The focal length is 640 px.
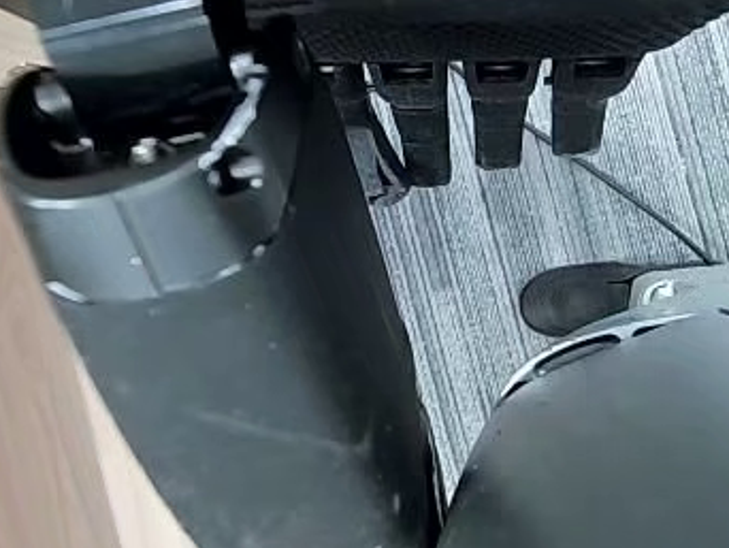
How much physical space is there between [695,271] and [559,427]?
50.7 centimetres

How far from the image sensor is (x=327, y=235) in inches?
2.59

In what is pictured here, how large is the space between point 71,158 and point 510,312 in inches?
22.28

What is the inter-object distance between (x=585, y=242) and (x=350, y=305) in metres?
0.54

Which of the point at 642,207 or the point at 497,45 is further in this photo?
the point at 642,207

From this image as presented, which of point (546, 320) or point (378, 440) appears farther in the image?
point (546, 320)

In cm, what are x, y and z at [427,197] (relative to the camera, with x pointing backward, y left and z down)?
(-61.7, -6.2, -7.5)

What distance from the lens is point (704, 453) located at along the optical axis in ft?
0.25

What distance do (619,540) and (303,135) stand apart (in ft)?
0.18

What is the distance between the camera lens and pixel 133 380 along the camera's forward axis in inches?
2.67

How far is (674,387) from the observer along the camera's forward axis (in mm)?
92

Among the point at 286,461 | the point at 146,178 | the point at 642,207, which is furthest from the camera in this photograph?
the point at 642,207

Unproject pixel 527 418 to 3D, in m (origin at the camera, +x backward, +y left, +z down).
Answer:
(-0.107, -0.027, 0.024)

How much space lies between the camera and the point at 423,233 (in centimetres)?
62.5

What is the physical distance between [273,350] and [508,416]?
6.1cm

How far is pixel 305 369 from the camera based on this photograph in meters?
0.07

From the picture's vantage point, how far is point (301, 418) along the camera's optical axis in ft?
0.23

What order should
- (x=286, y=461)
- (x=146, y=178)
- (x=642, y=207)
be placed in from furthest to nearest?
1. (x=642, y=207)
2. (x=286, y=461)
3. (x=146, y=178)

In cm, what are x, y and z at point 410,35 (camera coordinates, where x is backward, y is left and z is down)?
(-6.5, -0.5, -2.5)

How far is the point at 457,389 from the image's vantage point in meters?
0.63

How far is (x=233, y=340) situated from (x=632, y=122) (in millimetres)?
558

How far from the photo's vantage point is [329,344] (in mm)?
69
